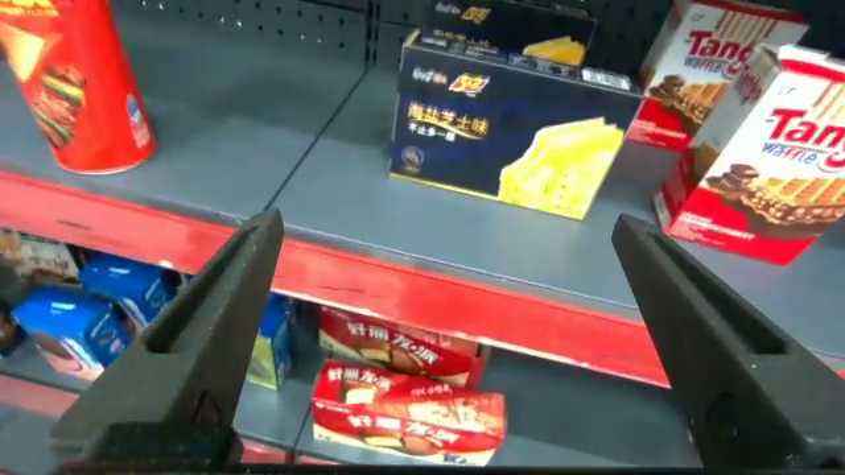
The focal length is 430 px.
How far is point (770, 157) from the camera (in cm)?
28.3
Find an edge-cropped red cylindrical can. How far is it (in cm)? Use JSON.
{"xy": [60, 40], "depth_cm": 24.7}
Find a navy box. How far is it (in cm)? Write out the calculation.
Pixel: (511, 123)
Endpoints: (398, 104), (616, 150)
Span in pixels = sqrt((616 - 398)**2 + (150 - 104)**2) = 223 px
Physical span ~ 15.4 cm
Depth = focal length * physical span / span in pixels = 430 * 15.4 / 223 = 29.7 cm
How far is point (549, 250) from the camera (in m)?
0.306
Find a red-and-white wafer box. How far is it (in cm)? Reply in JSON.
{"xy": [749, 199], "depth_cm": 30.5}
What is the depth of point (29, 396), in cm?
55.9
